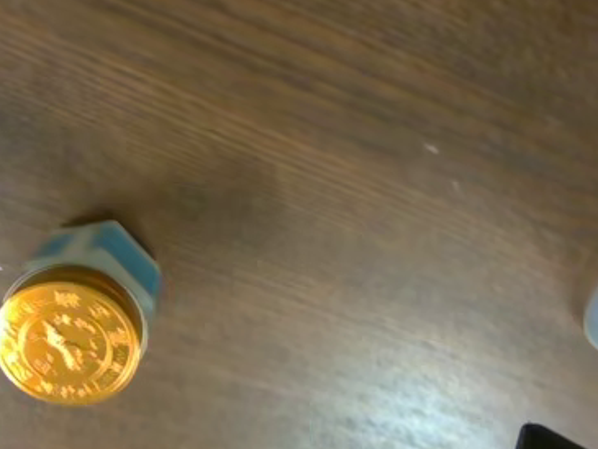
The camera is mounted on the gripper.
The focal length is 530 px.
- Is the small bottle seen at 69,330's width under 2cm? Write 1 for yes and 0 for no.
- 0
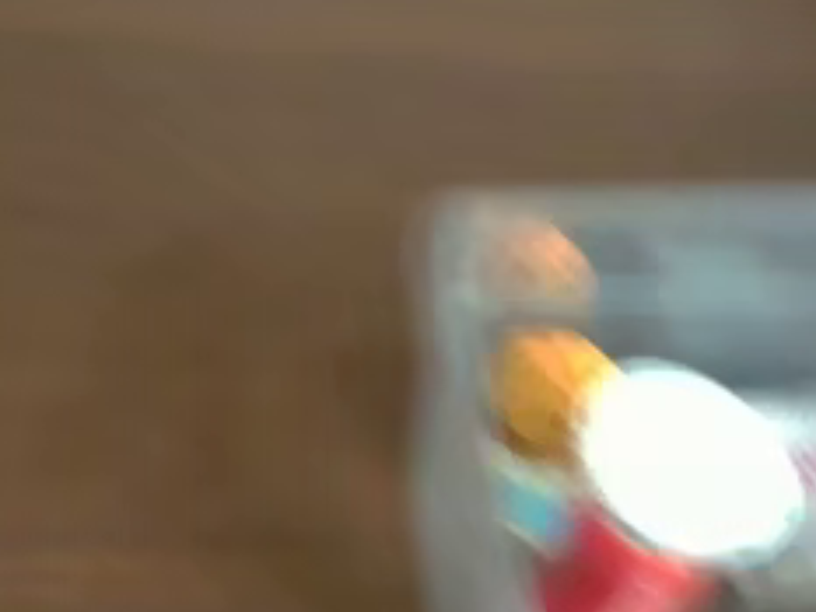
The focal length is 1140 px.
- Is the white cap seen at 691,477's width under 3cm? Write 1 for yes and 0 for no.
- 0
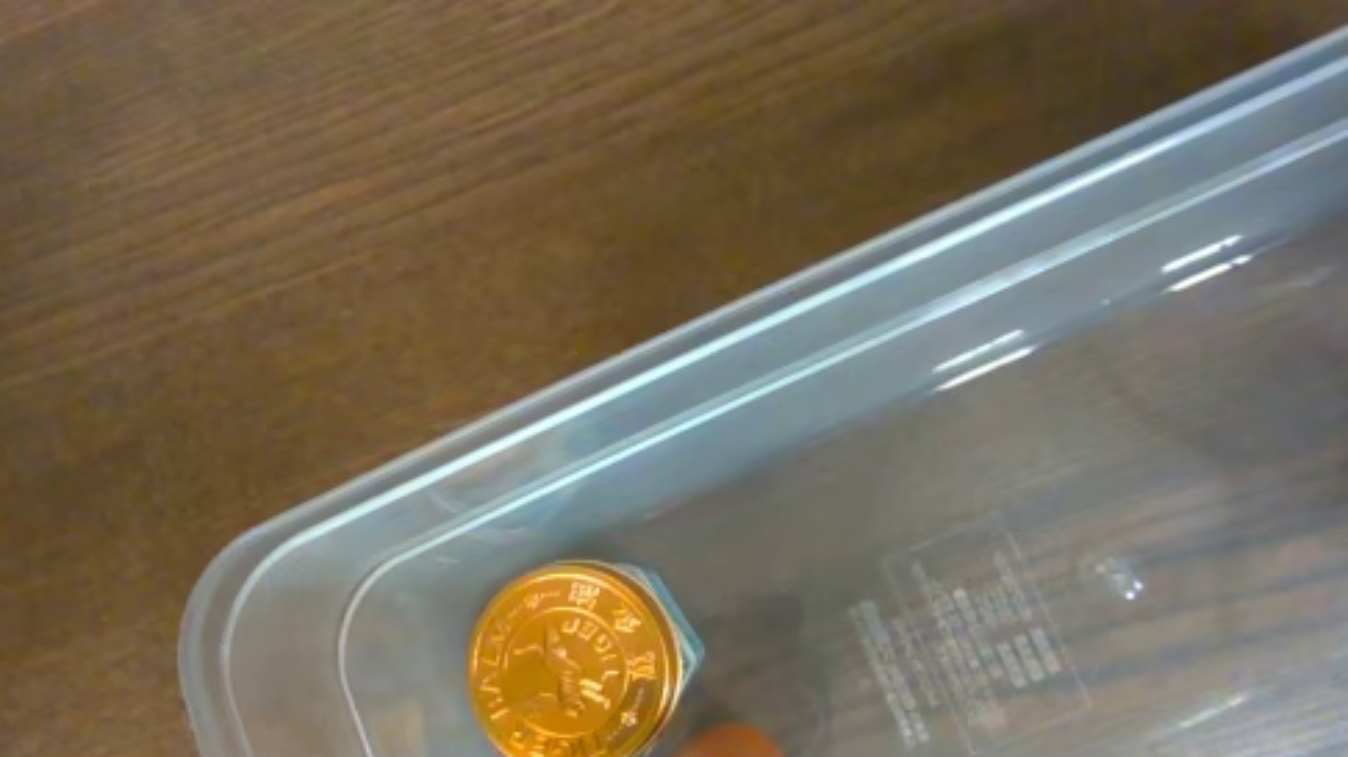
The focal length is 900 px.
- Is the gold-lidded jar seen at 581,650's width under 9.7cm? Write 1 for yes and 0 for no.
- 1
